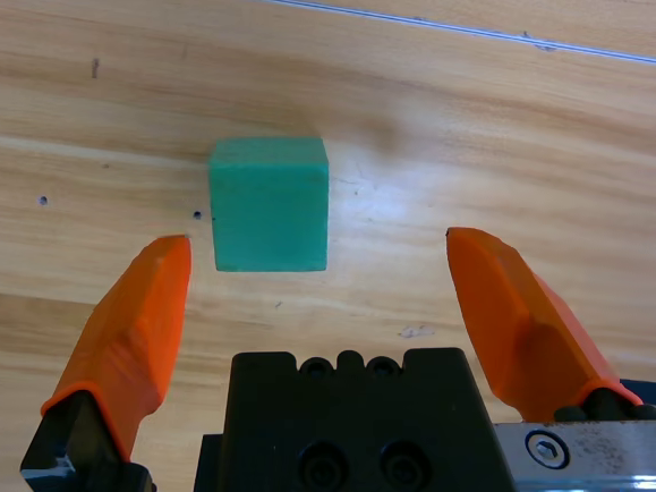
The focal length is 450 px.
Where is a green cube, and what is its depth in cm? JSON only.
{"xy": [269, 183], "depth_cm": 14.8}
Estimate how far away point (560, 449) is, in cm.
6.9
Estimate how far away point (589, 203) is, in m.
0.20
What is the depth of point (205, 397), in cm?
24.2
